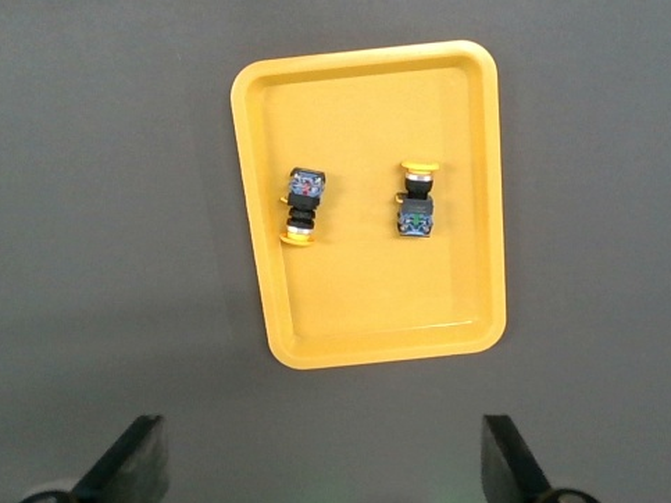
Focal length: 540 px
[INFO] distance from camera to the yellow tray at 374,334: 623 millimeters
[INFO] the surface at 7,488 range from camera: 694 millimeters
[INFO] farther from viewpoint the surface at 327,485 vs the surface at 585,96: the surface at 327,485
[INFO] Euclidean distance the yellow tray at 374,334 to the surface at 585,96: 343 millimeters
